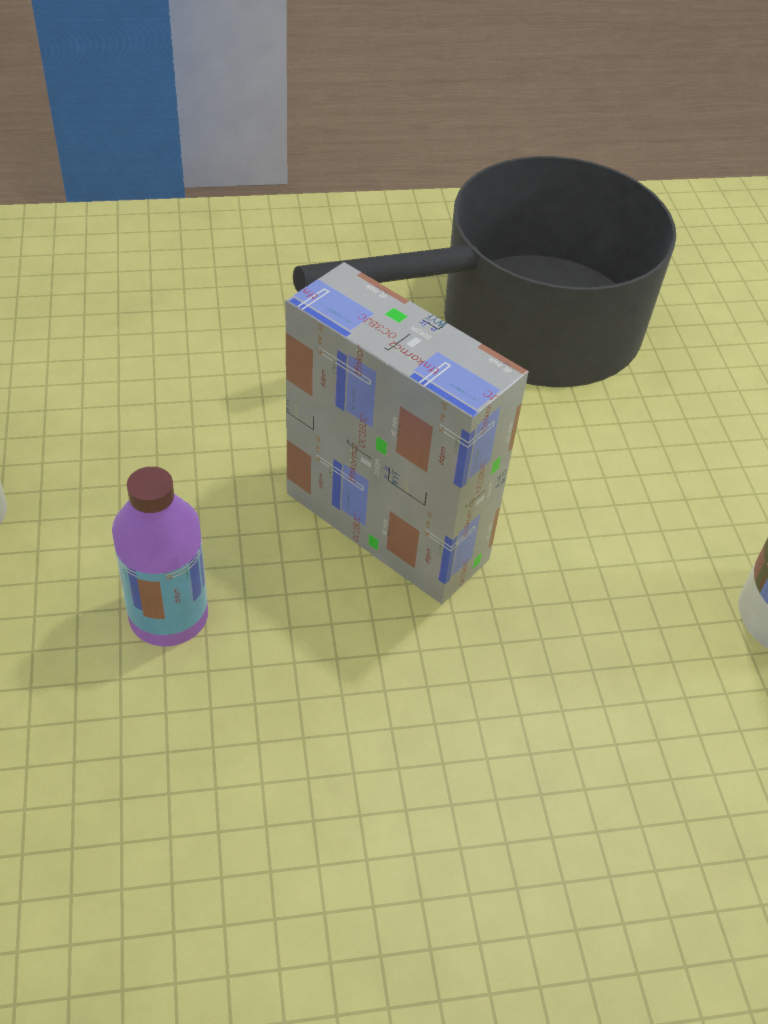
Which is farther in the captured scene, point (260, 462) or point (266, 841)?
point (260, 462)

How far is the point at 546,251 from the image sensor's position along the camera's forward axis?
1.172 metres

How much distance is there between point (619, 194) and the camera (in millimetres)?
1097

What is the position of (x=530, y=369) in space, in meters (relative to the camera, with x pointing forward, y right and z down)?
(1.043, 0.132, -0.129)

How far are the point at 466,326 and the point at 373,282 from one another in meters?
0.255

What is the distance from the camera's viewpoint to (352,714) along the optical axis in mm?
821

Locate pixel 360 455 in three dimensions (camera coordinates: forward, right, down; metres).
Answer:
(0.846, -0.017, -0.041)

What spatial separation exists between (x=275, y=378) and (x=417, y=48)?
6.881ft

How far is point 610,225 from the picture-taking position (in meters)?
1.123

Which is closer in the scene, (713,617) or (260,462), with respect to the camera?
(713,617)

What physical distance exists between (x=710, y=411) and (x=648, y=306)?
0.112 metres

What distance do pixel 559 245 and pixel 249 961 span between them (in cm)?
75.8

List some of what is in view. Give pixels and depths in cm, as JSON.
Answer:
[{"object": "box", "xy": [397, 428], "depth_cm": 79.5}]

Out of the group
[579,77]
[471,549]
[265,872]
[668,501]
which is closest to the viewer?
[265,872]

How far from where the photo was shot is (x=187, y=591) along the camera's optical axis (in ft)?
2.663

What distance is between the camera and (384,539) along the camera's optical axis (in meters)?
0.890

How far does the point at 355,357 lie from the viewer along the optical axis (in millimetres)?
781

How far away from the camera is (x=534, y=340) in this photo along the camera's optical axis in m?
1.016
